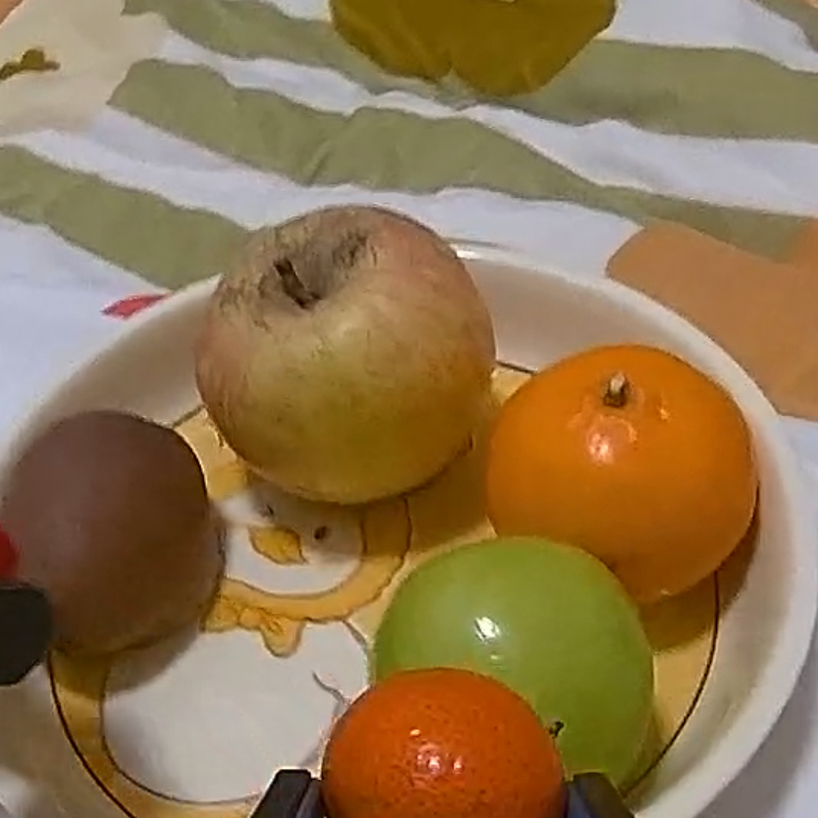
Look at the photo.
1. If the apple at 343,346 drifted to the left in the image, would it gain clearance from the large orange at 623,456?
yes
2. Splitting the picture with one vertical line so the large orange at 623,456 and the apple land on different sides, which side gets the apple: right or left?
left
3. Which fits the blank to make this true, closer to or farther from: 'the tangerine at 445,792 is ___ the camera than the apple'?
closer to
4. Does the tangerine at 445,792 fail to be nearer the lens than the apple?
no
